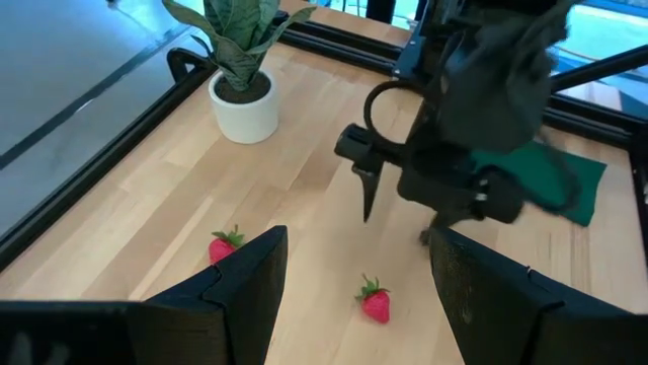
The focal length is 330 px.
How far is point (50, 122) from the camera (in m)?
1.724
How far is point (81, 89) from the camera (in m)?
1.881
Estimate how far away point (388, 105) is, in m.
0.573
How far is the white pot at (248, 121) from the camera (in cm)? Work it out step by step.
Physical span ≈ 9.3 cm
Opposite edges: (214, 107), (279, 106)
Span in pixels = √((279 - 214)² + (107 - 106)²) = 65 px
Depth = focal length · physical span / span in pixels = 330 · 9.3 / 65 = 47.2 cm
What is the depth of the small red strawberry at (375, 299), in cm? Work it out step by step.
Physical span ≈ 3.9 cm
Opposite edges: (356, 299), (389, 299)
Span in pixels = 389 - 356 = 33 px
Depth = focal length · physical span / span in pixels = 330 · 3.9 / 33 = 39.0 cm
